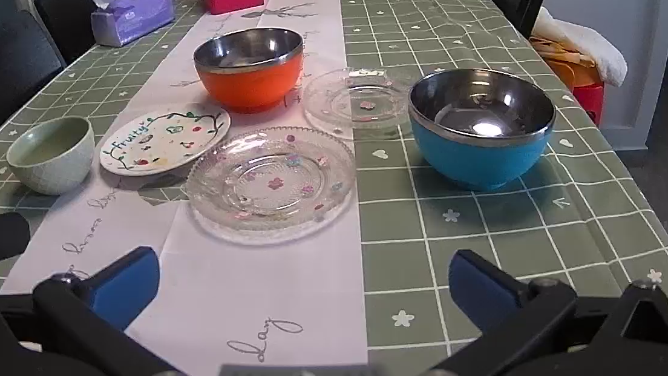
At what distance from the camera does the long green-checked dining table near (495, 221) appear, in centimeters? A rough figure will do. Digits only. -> 34
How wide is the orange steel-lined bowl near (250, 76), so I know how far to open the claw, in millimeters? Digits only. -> 118
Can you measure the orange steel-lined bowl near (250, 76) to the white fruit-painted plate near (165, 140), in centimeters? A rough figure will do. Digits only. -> 12
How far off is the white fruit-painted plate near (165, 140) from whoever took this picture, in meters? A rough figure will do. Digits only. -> 0.48
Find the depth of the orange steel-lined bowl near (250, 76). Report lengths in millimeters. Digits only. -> 482
